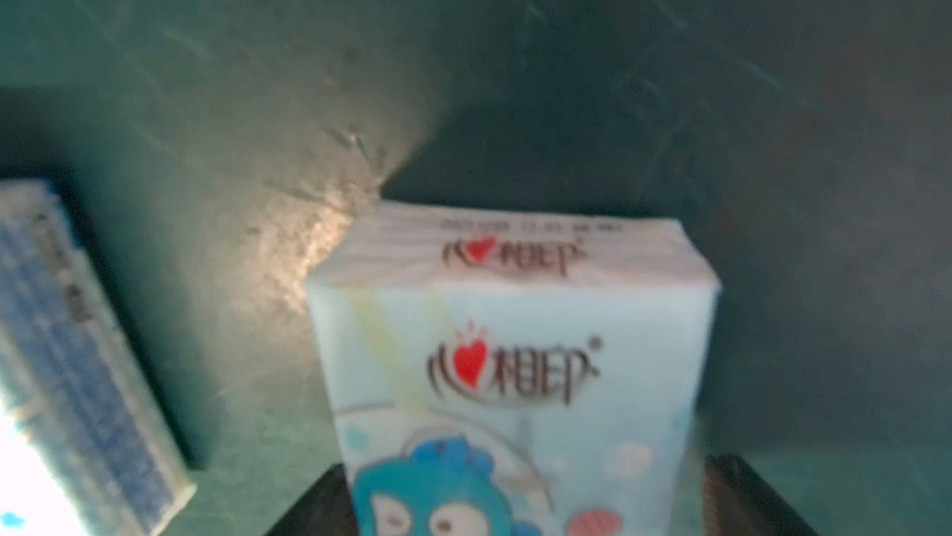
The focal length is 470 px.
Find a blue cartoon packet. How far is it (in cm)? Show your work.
Location: (507, 413)
Endpoints: (334, 417), (687, 442)
Apparent size = sqrt((687 - 334)**2 + (442 - 417)**2) = 354 px
Physical size ~ 5.0 cm
Depth = focal length * physical size / apparent size = 470 * 5.0 / 354 = 6.6 cm
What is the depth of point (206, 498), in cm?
12.0
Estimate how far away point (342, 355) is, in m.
0.061
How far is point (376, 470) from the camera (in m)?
0.067
